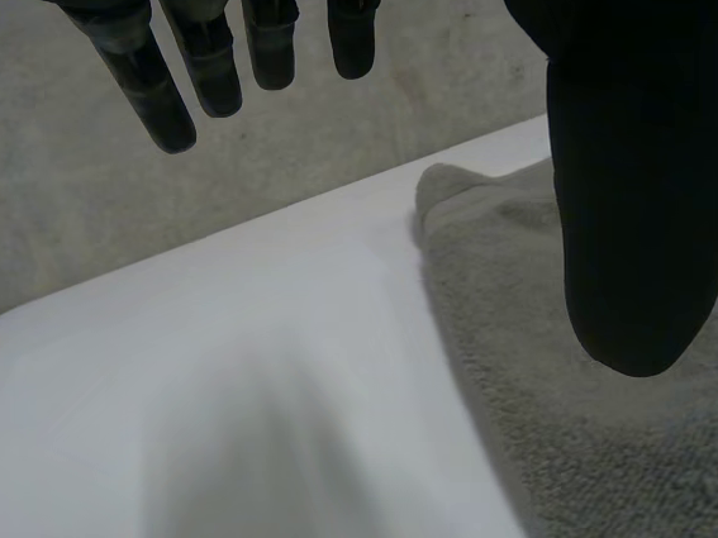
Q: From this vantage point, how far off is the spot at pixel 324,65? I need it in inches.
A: 24.6 in
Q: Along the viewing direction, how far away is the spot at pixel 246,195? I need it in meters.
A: 0.640 m
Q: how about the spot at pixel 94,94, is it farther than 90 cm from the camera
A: No
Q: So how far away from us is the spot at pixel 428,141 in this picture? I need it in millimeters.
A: 714 mm
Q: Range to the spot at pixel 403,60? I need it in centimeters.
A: 66.3 cm
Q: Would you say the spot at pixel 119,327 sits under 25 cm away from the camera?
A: No
